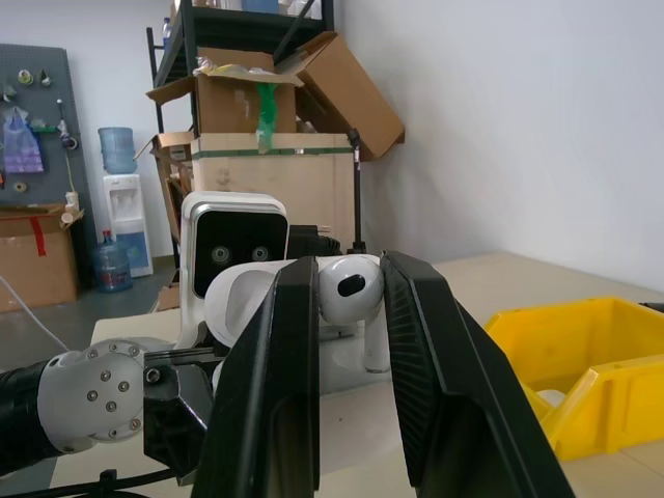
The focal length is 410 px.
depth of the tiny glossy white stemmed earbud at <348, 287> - 9.2 centimeters
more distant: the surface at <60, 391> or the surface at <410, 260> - the surface at <60, 391>
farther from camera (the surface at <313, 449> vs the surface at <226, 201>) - the surface at <226, 201>
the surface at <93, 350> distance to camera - 22.7 centimeters
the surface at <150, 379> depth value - 14.4 centimeters
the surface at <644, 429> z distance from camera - 31.7 centimeters
